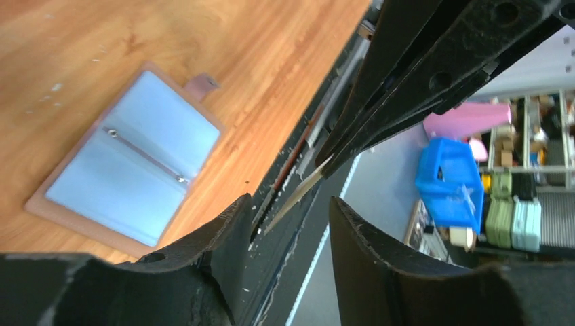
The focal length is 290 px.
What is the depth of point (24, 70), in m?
0.212
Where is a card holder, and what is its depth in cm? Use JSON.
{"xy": [112, 193], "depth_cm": 24.4}
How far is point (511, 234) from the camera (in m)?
3.461
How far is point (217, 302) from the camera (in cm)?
7.8
